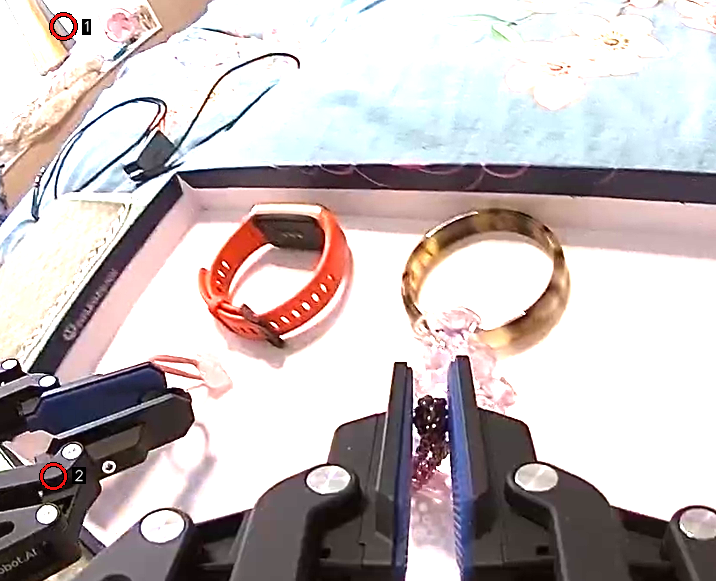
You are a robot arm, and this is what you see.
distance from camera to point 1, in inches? 79.4
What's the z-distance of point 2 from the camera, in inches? 5.5
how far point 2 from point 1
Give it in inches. 103.5
